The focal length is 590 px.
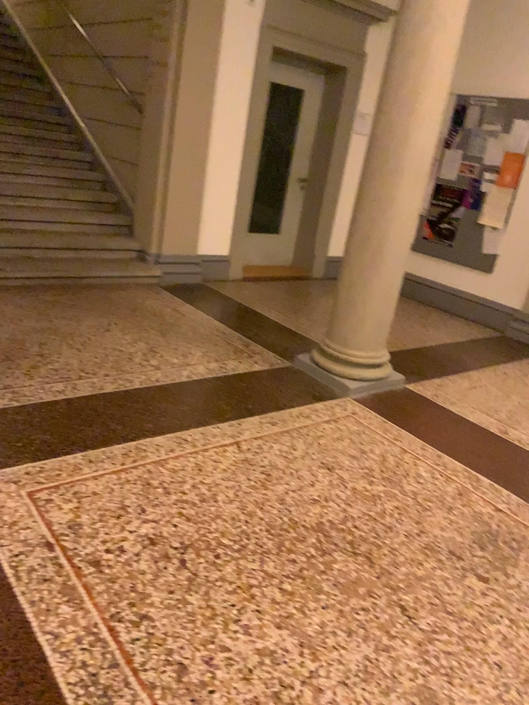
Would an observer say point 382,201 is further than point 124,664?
Yes

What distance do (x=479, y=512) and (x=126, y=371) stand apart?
78.3 inches

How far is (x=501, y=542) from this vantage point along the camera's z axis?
7.89 feet

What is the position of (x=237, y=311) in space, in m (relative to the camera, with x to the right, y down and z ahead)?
(-0.22, -0.28, 4.86)

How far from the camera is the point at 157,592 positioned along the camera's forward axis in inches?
72.3

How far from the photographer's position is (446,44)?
311cm

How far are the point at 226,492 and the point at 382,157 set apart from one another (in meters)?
2.08

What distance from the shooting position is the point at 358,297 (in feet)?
11.7

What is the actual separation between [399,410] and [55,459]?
2.01m

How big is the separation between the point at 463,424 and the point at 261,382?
122cm

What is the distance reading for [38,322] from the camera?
3.91 metres

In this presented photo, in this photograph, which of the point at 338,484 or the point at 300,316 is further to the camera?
the point at 300,316

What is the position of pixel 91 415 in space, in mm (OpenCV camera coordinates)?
(-829, 341, 2822)

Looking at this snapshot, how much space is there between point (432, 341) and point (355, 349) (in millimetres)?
1517

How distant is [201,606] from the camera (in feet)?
5.96

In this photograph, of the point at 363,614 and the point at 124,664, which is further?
the point at 363,614

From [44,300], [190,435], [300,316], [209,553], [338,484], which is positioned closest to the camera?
[209,553]

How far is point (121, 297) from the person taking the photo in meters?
4.72

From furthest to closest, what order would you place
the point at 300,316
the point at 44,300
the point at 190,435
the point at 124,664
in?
1. the point at 300,316
2. the point at 44,300
3. the point at 190,435
4. the point at 124,664

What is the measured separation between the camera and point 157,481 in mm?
2395

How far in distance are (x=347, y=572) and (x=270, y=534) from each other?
12.4 inches

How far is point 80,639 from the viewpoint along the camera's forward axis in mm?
1632

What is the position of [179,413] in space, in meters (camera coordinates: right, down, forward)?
(-0.43, 0.35, 3.00)
